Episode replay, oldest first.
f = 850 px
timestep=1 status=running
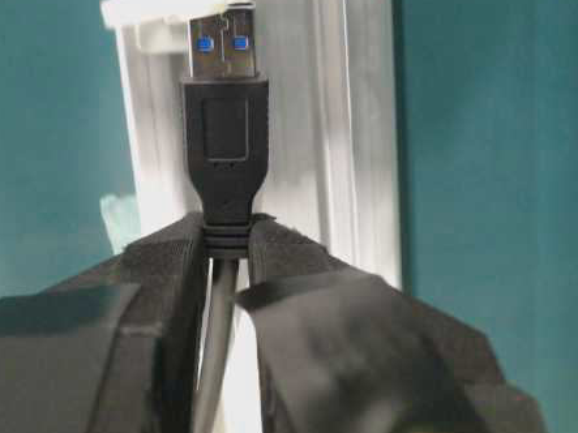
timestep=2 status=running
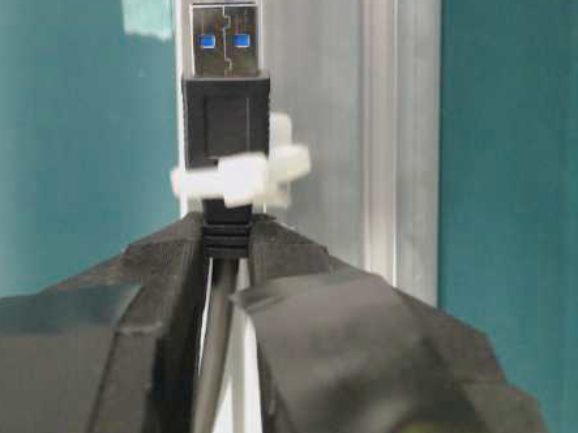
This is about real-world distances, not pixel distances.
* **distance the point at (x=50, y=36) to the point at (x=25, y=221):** 2 inches
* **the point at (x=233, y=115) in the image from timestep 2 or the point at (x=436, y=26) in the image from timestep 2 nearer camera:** the point at (x=233, y=115) in the image from timestep 2
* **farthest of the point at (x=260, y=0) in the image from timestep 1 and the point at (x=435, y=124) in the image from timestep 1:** the point at (x=435, y=124) in the image from timestep 1
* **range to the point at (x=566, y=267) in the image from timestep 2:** 9 inches
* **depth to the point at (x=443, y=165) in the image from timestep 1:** 9 inches
